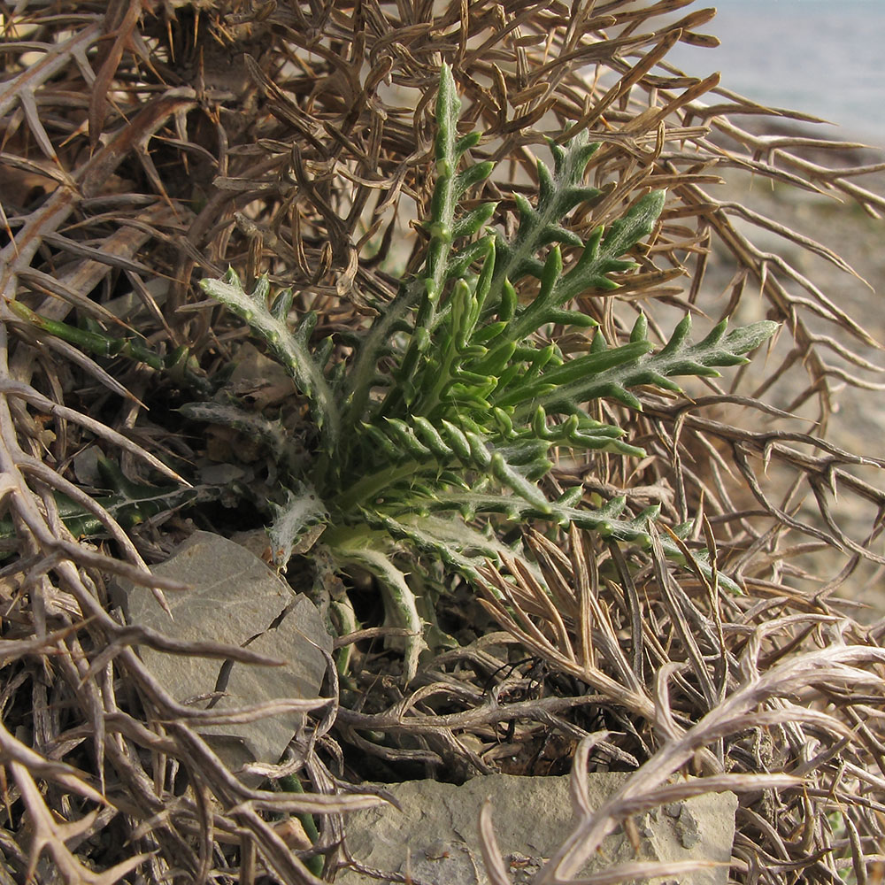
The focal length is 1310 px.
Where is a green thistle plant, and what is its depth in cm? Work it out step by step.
Position in the image: (460, 390)
Edge pixels: (280, 565), (657, 194)
Size in pixels = √((657 - 280)² + (565 - 194)²) = 529 px
Physical size ≈ 13.3 cm
Distance = focal length × physical size / size in pixels = 1310 × 13.3 / 529 = 32.9 cm
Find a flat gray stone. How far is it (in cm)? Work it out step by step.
Position in the image: (238, 622)
Edge pixels: (181, 544), (288, 742)
Size in pixels = √((288 - 181)² + (742 - 544)²) = 225 px
Physical size ≈ 5.4 cm
Distance = focal length × physical size / size in pixels = 1310 × 5.4 / 225 = 31.4 cm
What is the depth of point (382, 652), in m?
0.353
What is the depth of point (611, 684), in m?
0.312
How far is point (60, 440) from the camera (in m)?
0.327
